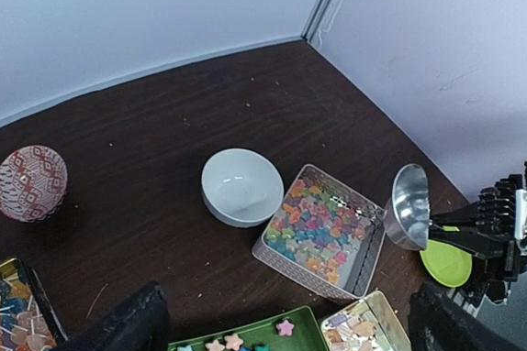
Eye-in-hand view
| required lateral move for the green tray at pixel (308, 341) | Right |
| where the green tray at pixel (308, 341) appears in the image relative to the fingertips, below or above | Below |
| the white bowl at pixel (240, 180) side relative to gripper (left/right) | Left |
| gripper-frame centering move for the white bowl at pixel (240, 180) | Left 8 cm, down 16 cm |
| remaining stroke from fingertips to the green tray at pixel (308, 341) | 15 cm |
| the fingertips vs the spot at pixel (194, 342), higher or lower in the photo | Higher |
